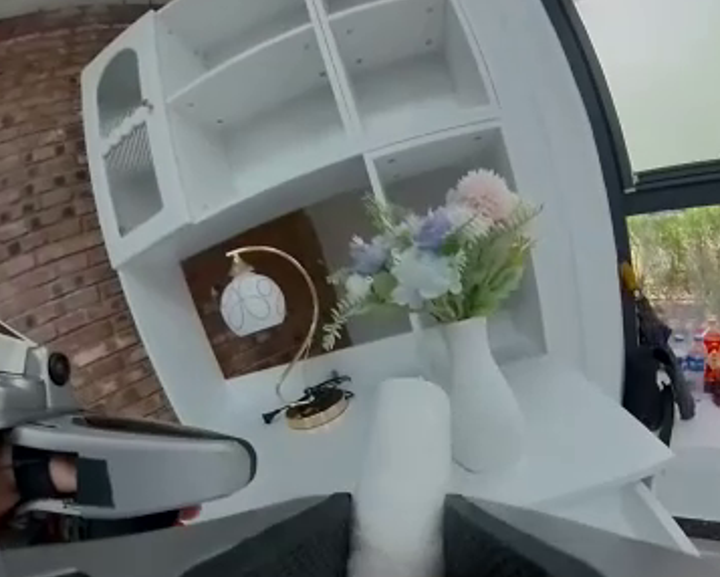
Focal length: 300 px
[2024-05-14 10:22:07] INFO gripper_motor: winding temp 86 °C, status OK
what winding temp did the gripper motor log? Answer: 86 °C
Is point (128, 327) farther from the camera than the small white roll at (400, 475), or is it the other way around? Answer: Point (128, 327)
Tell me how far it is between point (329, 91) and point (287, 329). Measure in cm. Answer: 92.1 cm
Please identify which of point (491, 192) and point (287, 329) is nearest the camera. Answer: Point (491, 192)
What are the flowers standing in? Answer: A white vase
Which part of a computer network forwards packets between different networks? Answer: A router
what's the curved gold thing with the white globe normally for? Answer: Lighting the desk
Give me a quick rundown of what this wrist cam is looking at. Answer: A white desk with an attached hutch of open shelves stands in front of a brick wall, with a window on the right. On the desk are a curved gold lamp, a white vase of pastel flowers and a white cylindrical item near the gripper. Part of some grey equipment shows at the left edge.
